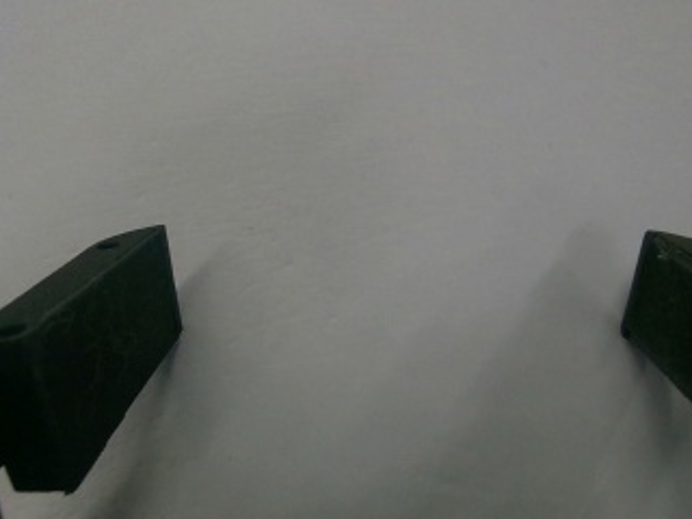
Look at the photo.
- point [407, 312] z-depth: 4.0 in
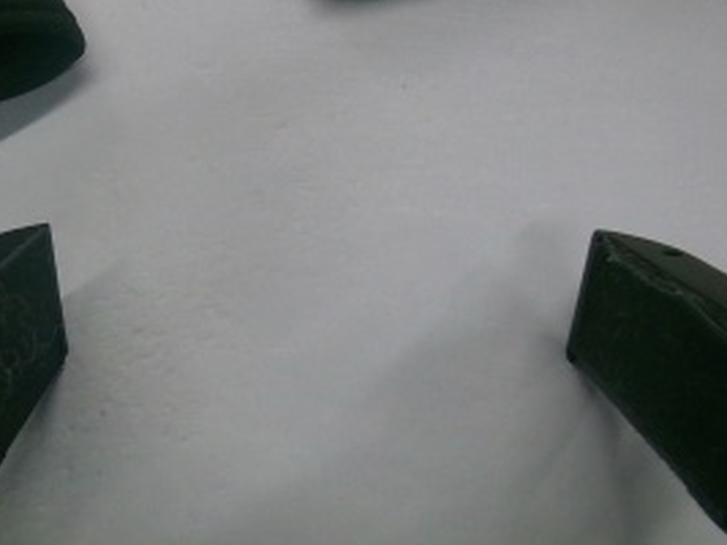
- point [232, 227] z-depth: 4.2 in
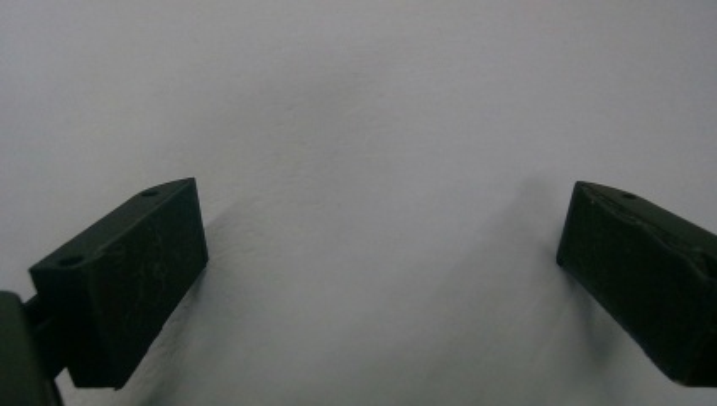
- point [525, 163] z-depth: 4.4 in
